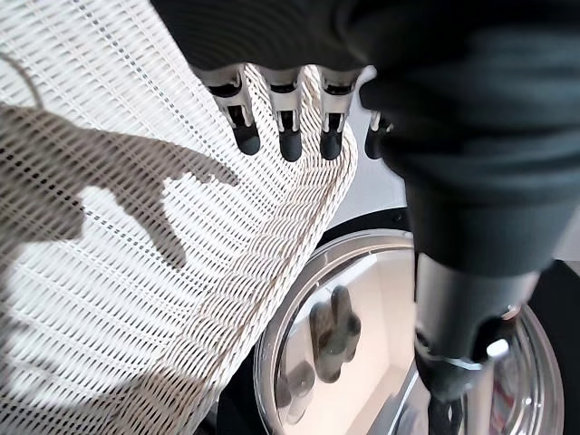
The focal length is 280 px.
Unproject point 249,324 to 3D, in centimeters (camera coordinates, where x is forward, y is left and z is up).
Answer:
(22.6, 3.7, -7.3)

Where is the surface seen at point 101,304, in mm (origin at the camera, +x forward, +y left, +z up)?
(204, 139, -51)

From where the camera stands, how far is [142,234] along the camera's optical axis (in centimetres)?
21.8

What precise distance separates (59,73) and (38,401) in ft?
0.693

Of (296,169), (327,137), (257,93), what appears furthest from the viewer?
(296,169)

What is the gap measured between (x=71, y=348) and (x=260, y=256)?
0.152 metres

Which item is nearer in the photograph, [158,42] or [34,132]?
[34,132]

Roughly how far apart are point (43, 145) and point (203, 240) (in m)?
0.121

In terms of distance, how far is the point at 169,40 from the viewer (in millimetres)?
219

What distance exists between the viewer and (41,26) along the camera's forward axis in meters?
0.170

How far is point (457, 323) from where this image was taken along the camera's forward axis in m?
0.074

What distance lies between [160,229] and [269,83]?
156 mm

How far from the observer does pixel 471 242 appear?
0.198 feet

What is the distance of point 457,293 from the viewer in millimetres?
69

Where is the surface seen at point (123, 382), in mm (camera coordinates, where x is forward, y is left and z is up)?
(217, 131, -113)

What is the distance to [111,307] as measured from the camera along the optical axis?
20.8 centimetres

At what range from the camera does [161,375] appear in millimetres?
224

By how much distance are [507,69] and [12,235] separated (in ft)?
0.787

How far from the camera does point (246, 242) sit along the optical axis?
0.279 metres

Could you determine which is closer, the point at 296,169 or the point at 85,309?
the point at 85,309

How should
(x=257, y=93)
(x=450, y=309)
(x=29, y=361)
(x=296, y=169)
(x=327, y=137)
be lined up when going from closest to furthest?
1. (x=450, y=309)
2. (x=327, y=137)
3. (x=29, y=361)
4. (x=257, y=93)
5. (x=296, y=169)

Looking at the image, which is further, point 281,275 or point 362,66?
point 281,275

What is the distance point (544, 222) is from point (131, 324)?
0.814 feet
